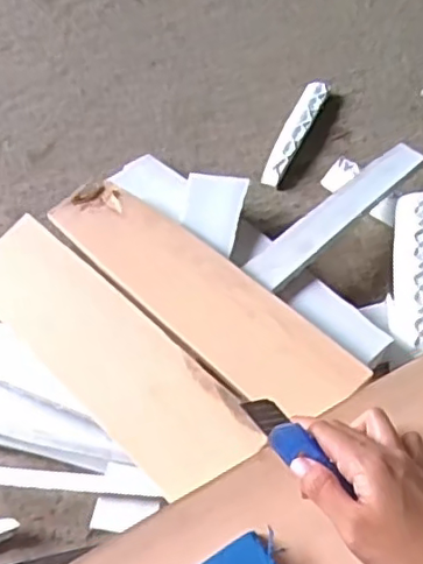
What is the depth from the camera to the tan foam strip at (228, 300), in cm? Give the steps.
Edges: (69, 196), (336, 405)
Physical span across the line of sight ≈ 25.0 cm
Span in pixels = √((336 - 69)² + (405 - 196)²) = 339 px
Focal length ≈ 710 px
Distance = focal length × physical span / span in pixels = 710 × 25.0 / 339 = 52.4 cm
